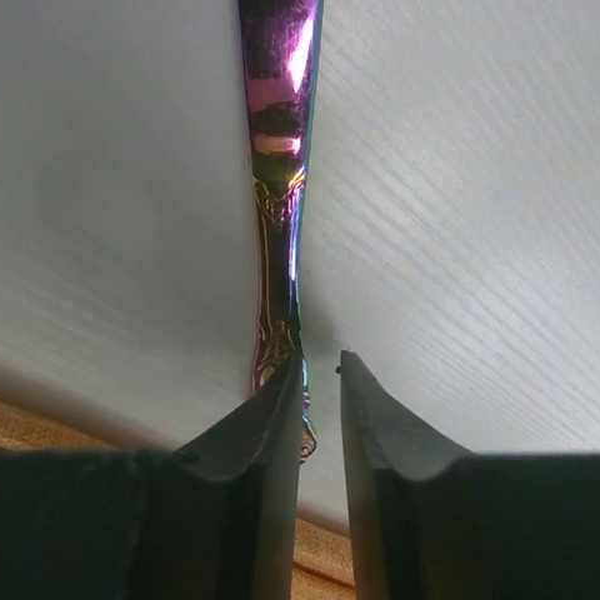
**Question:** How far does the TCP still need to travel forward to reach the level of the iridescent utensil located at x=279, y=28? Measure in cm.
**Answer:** 3.2

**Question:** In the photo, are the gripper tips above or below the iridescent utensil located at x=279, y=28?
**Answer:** below

